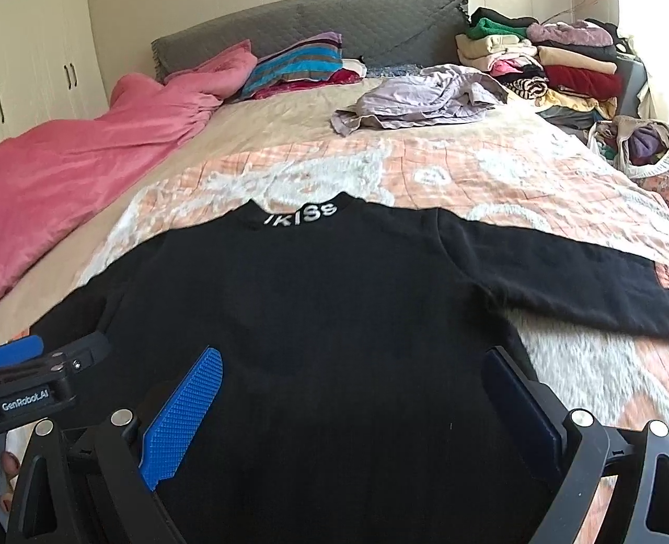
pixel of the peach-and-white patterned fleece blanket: (459, 168)
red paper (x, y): No red paper visible
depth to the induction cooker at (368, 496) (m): No induction cooker visible
